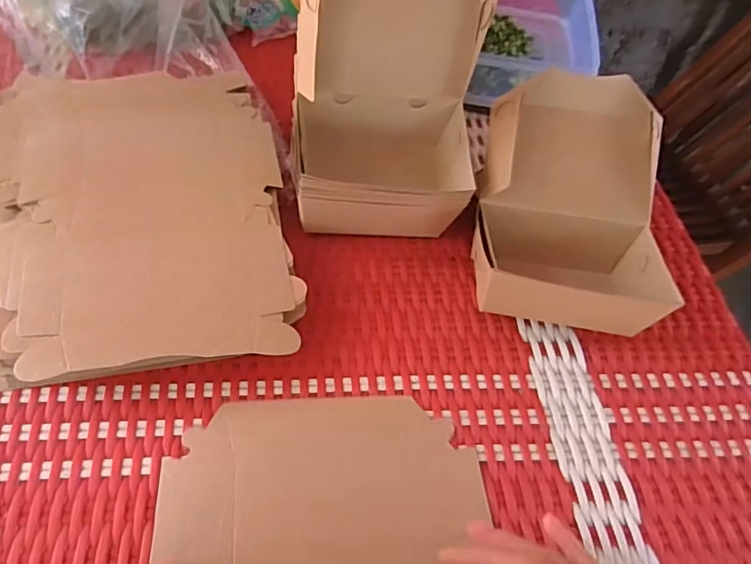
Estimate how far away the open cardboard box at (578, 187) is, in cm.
43.0
